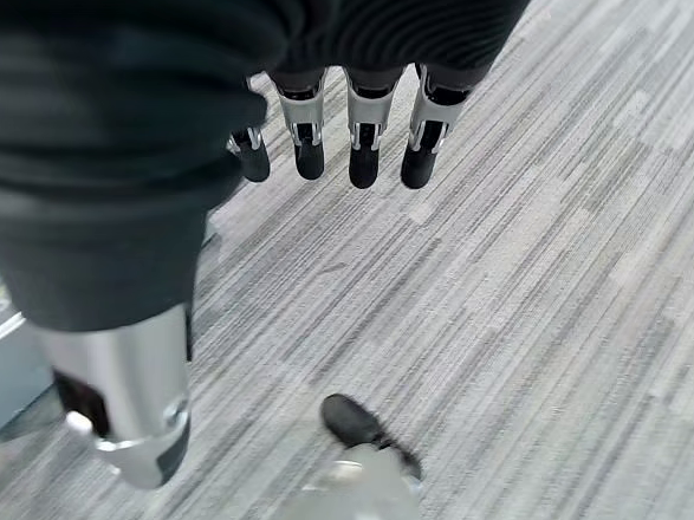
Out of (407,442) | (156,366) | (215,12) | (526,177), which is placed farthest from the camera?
(526,177)

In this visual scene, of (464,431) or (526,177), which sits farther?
(526,177)

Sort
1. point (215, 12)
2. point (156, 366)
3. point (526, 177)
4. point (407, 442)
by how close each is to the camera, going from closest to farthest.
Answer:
point (215, 12) → point (156, 366) → point (407, 442) → point (526, 177)

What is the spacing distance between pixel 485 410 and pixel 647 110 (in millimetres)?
684

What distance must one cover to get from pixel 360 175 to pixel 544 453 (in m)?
0.582

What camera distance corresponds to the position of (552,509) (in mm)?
540

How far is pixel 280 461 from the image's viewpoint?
0.567m

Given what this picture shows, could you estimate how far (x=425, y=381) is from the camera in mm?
606

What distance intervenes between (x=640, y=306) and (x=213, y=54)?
77.9cm

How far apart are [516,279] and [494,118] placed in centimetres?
34.9

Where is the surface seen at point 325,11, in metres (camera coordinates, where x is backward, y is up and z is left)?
(-0.065, 0.043, 0.004)

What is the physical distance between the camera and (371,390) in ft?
1.978

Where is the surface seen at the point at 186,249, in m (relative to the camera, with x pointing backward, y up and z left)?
(-0.065, 0.002, 0.028)

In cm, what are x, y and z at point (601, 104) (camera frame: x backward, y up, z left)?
(-78.8, 31.5, -51.5)

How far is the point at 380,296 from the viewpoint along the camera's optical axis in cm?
66.0

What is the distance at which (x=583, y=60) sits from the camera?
0.833 metres

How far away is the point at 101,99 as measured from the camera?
44mm

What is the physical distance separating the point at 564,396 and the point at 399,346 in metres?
0.263

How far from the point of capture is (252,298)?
0.669 meters

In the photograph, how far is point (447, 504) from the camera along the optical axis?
21.48 inches

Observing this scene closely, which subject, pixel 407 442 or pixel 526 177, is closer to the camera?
pixel 407 442

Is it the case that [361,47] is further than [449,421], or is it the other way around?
[449,421]

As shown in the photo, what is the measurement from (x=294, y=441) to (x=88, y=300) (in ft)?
1.936
